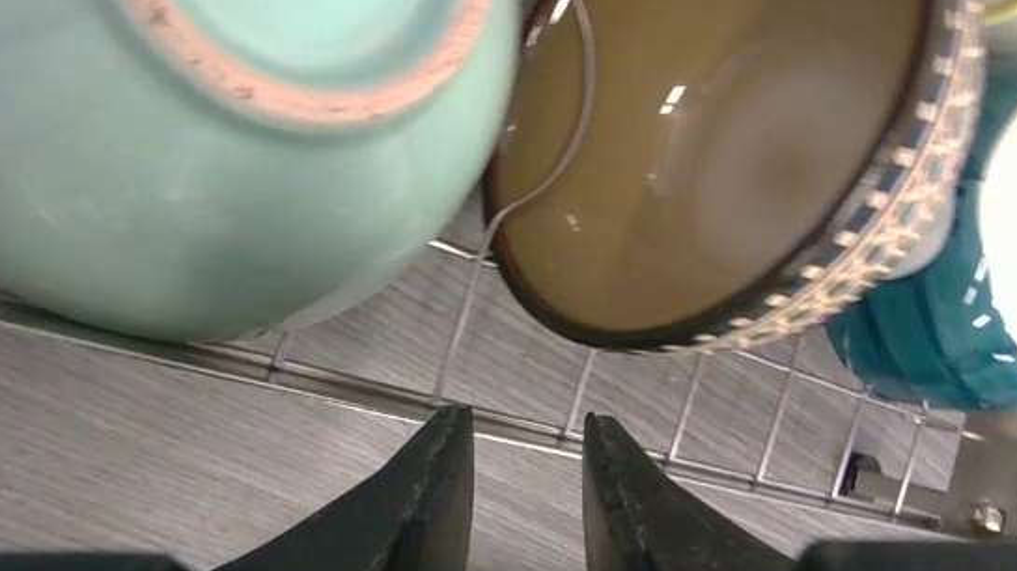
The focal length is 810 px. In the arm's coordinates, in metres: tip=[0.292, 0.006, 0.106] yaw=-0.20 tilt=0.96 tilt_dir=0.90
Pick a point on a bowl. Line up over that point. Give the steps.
Bowl: at (825, 193)
Where the gripper would land: (350, 376)
Gap right in the picture ≈ 0.030 m
Gap up in the picture ≈ 0.041 m
Picture right, in the arm's axes = (cos(yaw), sin(yaw)) = (cos(-0.20), sin(-0.20)) = (0.980, -0.199)
Picture up, in the arm's axes = (-sin(yaw), cos(yaw)) = (0.199, 0.980)
Move = gap right × picture right + gap up × picture up = 0.030 × (0.980, -0.199) + 0.041 × (0.199, 0.980) = (0.038, 0.034) m
Goal = tip + move = (0.292, 0.006) + (0.038, 0.034) = (0.330, 0.040) m
Distance to move = √(0.038² + 0.034²) = 0.051 m
Lined up to begin with (within 0.02 m)? 0.051 ≥ 0.02, so no
